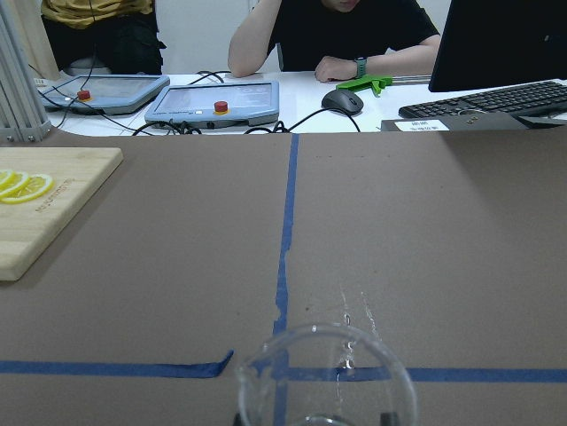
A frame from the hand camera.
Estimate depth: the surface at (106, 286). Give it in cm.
35.6 cm
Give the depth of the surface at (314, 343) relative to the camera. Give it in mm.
284 mm
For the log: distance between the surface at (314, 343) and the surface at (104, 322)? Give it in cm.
16.7 cm
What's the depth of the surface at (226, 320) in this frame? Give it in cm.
32.0 cm
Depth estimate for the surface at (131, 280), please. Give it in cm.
36.2 cm
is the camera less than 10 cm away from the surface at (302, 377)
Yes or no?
no
